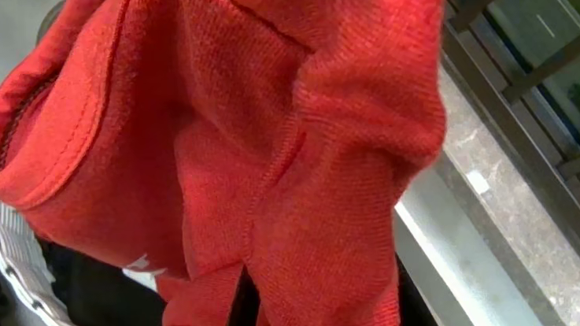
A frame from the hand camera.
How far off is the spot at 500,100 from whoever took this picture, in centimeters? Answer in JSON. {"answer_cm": 71.0}
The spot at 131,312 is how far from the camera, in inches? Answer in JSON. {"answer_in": 19.2}
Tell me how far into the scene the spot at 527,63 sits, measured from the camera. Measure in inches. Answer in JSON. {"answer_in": 28.4}
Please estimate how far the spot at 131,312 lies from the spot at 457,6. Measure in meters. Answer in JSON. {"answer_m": 0.599}
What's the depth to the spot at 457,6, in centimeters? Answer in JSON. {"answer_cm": 75.4}
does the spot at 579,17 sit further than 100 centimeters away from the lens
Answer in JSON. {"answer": false}
